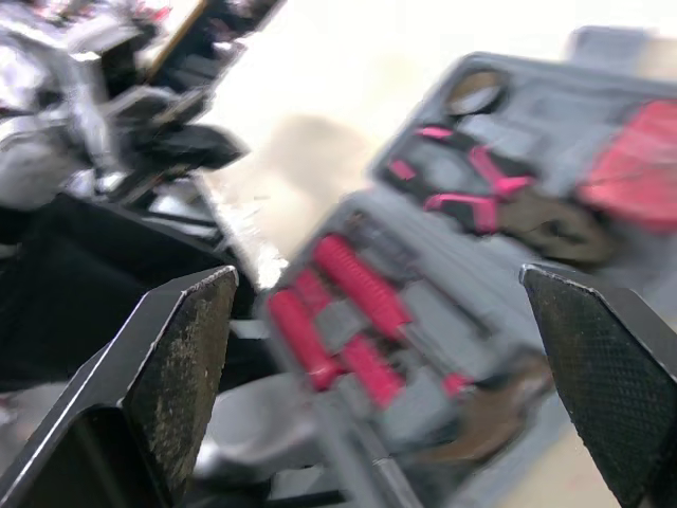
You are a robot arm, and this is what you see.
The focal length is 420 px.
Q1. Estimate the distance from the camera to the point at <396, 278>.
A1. Around 24.9 centimeters.

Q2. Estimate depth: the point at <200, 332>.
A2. Around 7.6 centimeters.

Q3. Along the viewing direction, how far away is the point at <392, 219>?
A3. Around 26.5 centimeters.

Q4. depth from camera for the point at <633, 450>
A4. Around 6.3 centimeters.

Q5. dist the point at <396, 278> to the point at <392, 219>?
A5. Around 4.1 centimeters.

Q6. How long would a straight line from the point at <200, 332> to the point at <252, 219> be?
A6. Around 35.8 centimeters.

